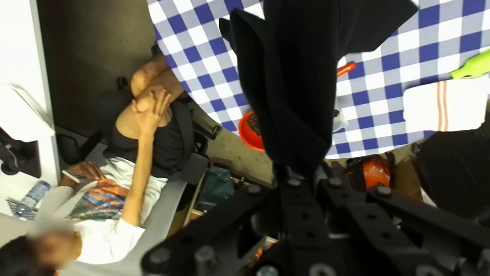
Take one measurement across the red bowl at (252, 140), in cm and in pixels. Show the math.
Actual size ≈ 11.8 cm
Opposite edges: (243, 115), (254, 149)
Size in the image = √((254 − 243)² + (149 − 115)²) = 36 px
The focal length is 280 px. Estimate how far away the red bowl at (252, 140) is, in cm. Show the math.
Depth = focal length × actual size ÷ size in the image = 280 × 11.8 ÷ 36 = 91.8 cm
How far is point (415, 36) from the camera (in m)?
0.647
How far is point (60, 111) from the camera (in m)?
2.178
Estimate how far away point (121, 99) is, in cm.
134.4
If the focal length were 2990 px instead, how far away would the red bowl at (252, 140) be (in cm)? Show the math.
Depth = focal length × actual size ÷ size in the image = 2990 × 11.8 ÷ 36 = 980.1 cm
